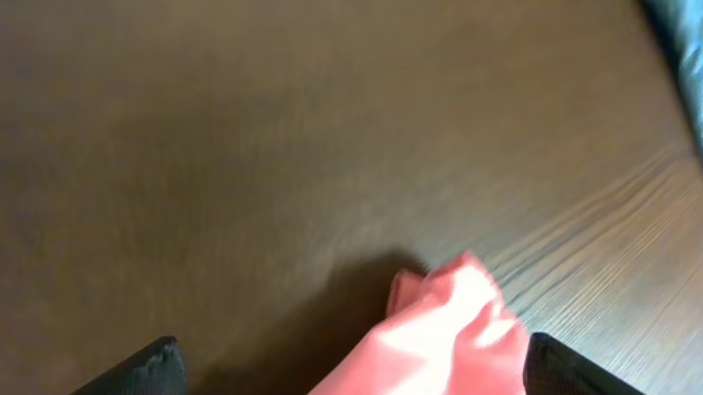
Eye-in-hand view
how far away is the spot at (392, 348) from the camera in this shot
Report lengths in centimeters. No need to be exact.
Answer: 17 centimeters
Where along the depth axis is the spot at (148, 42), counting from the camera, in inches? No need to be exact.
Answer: 7 inches
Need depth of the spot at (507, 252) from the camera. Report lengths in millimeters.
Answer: 253 millimeters
